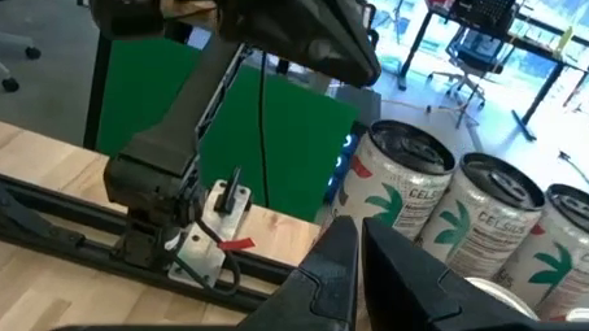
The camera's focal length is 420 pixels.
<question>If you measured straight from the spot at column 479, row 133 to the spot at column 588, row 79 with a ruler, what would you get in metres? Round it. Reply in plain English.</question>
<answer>Straight line: 1.2 m.</answer>
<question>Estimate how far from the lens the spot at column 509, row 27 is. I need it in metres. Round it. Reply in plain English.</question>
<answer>It's about 3.3 m away.</answer>
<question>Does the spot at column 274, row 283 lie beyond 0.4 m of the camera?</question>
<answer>yes</answer>
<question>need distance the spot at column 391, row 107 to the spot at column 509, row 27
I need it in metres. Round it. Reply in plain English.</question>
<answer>Around 1.2 m, point to point.</answer>
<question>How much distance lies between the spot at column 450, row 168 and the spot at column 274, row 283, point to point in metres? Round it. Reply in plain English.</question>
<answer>Best guess: 0.3 m.</answer>
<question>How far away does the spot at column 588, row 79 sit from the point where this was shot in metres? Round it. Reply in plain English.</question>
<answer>The spot at column 588, row 79 sits about 3.6 m away.</answer>
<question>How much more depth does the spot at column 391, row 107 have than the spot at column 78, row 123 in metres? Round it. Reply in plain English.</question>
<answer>I'd say 1.3 m.</answer>
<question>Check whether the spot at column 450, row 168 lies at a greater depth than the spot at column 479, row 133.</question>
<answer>no</answer>
